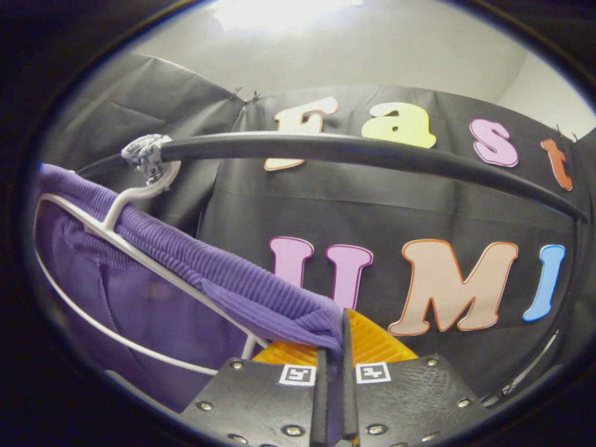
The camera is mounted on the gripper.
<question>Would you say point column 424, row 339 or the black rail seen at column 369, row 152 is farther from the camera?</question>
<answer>point column 424, row 339</answer>
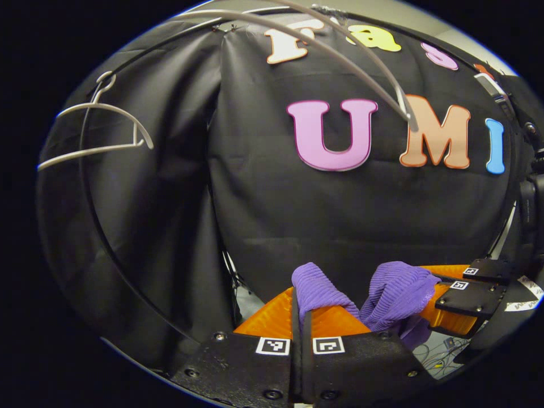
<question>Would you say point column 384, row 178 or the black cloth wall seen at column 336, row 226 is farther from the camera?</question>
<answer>black cloth wall seen at column 336, row 226</answer>
